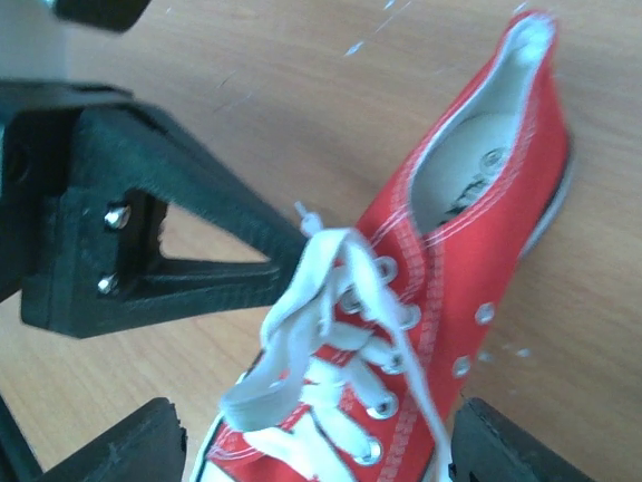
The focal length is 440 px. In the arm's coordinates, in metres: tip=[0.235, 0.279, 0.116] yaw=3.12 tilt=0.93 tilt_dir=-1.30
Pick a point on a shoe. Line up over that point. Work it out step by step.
Shoe: pixel (328, 441)
Spot straight below the gripper: (380, 437)
Error right in the image ≈ -0.019 m
Error up in the image ≈ 0.000 m
Image right, in the arm's axes = (cos(yaw), sin(yaw)) = (cos(3.12), sin(3.12)) = (-1.000, 0.022)
Image up, in the arm's axes = (-sin(yaw), cos(yaw)) = (-0.022, -1.000)
Move = error right * image right + error up * image up = -0.019 * (-1.000, 0.022) + 0.000 * (-0.022, -1.000) = (0.019, 0.000) m
New position = tip + move = (0.235, 0.279) + (0.019, 0.000) = (0.254, 0.279) m
Distance to move = sqrt(0.019^2 + 0.000^2) = 0.019 m
Lined up already (within 0.02 m)? 0.019 < 0.02, so yes
